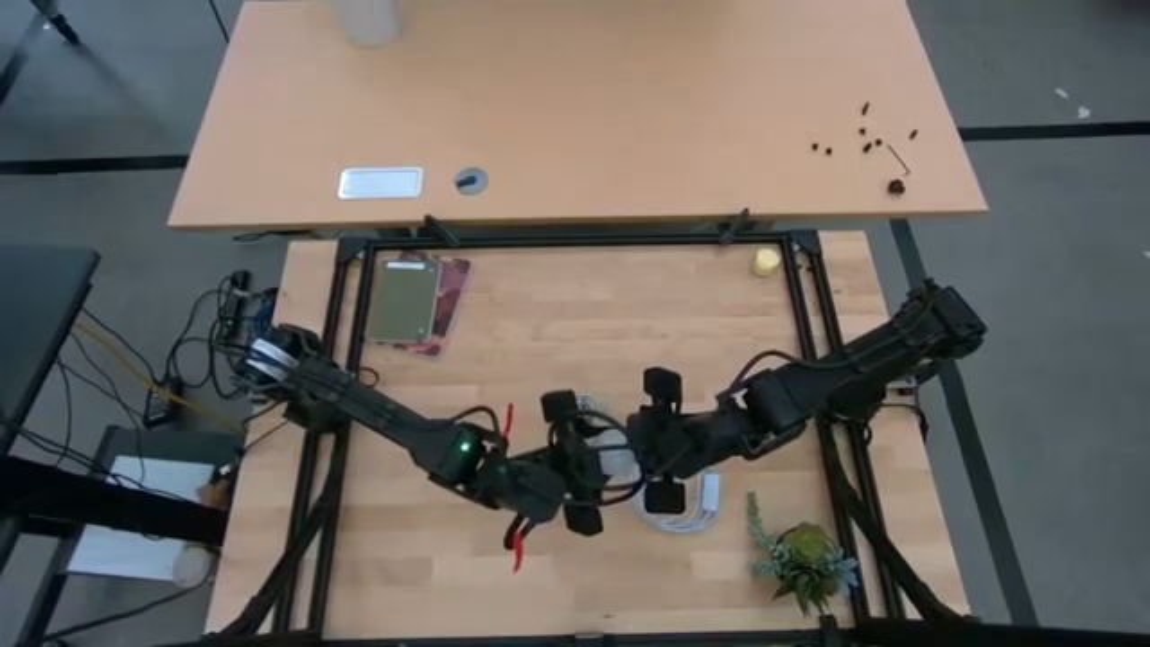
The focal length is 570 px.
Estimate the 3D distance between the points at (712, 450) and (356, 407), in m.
0.39
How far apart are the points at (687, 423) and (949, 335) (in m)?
0.31
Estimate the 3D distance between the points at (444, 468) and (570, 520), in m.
0.20
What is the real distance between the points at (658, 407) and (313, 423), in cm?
53.6
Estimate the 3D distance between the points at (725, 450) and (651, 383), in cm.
16.0
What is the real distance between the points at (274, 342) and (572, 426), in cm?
37.6
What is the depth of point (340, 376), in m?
0.64
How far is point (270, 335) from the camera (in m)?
0.67
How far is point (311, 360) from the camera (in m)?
0.64
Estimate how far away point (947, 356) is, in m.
0.67
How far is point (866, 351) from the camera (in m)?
0.63
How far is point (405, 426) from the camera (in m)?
0.66
